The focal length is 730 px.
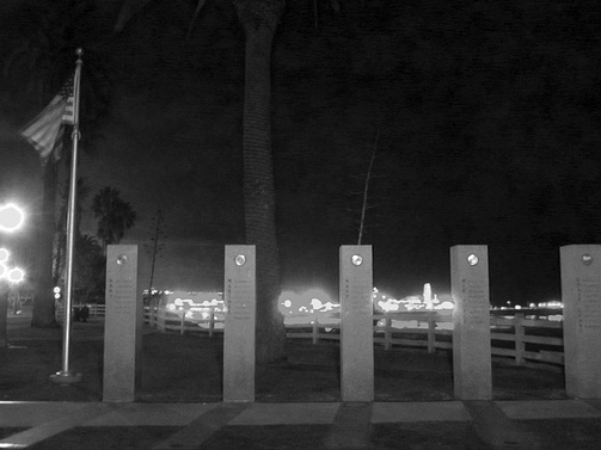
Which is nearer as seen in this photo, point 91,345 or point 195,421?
point 195,421

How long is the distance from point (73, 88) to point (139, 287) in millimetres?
5186

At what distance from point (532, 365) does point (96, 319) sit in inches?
2146

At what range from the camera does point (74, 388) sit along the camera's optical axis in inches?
534

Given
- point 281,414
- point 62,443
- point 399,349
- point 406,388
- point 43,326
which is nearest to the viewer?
point 62,443

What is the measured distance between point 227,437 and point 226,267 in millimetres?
3384

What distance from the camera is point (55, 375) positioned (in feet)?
45.5

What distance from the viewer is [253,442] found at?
340 inches

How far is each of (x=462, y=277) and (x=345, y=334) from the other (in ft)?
6.77

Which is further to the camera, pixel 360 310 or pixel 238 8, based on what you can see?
pixel 238 8

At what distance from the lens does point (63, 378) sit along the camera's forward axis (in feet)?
45.3

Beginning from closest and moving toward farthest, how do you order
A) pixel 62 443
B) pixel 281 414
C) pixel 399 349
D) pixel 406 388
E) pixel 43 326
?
pixel 62 443, pixel 281 414, pixel 406 388, pixel 399 349, pixel 43 326

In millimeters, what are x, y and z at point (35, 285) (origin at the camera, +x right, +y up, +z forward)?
(-14418, -3316, 40110)

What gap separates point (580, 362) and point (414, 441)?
13.6 feet

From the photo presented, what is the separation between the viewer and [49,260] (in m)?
39.4

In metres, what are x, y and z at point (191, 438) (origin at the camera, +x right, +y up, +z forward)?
(-1.31, -2.57, 8.83)

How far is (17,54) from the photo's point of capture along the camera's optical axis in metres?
35.6

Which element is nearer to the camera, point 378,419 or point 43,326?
point 378,419

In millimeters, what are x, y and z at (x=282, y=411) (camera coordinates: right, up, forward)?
(-261, -2732, 10725)

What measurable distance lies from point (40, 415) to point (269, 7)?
11.9 m

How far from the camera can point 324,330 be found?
112 ft

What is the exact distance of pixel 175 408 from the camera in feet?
36.0

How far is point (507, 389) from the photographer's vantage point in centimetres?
1265
